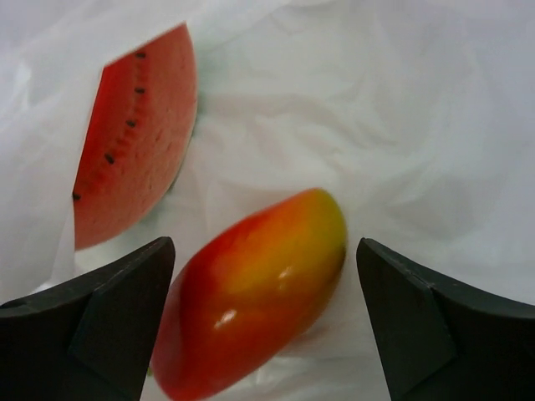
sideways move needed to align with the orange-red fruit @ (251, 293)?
left by 0.5 cm
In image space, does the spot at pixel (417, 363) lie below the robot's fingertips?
yes
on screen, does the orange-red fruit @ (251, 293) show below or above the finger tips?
below
